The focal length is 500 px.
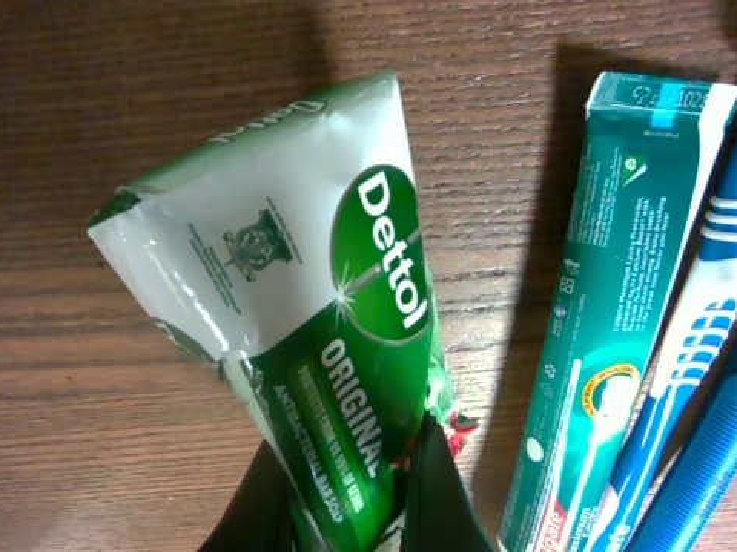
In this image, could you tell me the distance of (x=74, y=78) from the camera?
0.10 m

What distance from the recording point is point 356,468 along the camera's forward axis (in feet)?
0.23

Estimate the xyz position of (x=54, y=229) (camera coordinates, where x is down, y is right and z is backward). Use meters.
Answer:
(-0.011, -0.073, -0.109)

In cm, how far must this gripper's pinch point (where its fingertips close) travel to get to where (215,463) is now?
5.8

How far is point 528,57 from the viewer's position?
0.11 metres

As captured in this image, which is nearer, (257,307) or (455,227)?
(257,307)

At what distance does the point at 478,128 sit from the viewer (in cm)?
11.3

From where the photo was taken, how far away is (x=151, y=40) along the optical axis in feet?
0.32

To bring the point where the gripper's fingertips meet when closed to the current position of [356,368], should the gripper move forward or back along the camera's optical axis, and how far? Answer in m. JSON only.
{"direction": "back", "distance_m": 0.025}

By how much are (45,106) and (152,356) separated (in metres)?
0.06

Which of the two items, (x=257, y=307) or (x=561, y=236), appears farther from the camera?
(x=561, y=236)

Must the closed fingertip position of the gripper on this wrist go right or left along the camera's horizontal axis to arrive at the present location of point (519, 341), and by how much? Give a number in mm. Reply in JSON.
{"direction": "right", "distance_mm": 49}

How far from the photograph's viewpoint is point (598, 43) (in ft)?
0.36

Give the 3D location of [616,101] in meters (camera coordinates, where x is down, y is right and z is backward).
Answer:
(-0.035, 0.050, -0.105)

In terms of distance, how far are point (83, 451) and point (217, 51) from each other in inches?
4.40

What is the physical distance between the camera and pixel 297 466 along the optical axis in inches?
2.61

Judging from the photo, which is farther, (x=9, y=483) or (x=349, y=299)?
(x=9, y=483)

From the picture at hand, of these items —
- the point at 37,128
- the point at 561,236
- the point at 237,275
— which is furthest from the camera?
the point at 561,236

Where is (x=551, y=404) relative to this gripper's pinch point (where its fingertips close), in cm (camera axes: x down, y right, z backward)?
(-0.4, 5.3, -2.9)

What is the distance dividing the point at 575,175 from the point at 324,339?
8.2cm

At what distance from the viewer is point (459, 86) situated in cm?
11.0

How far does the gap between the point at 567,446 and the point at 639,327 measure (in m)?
0.03

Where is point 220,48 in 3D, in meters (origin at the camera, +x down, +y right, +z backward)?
(-0.048, -0.031, -0.101)

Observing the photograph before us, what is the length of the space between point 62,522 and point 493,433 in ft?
0.42

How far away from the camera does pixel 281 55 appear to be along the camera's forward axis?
10.3cm

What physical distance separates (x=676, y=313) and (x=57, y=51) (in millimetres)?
149

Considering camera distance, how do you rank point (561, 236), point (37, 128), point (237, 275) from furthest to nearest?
point (561, 236) > point (37, 128) > point (237, 275)
